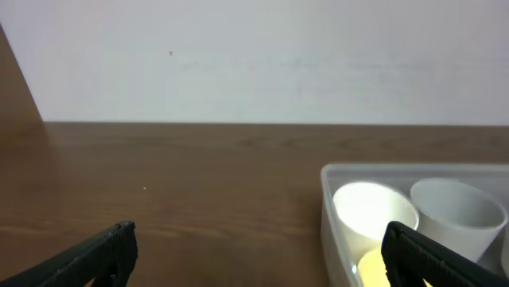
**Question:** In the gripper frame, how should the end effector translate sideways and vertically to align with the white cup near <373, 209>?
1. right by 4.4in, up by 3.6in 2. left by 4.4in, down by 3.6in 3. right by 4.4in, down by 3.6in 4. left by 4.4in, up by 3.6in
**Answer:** 3.

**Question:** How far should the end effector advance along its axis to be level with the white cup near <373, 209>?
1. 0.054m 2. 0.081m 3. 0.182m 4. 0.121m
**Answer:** 4.

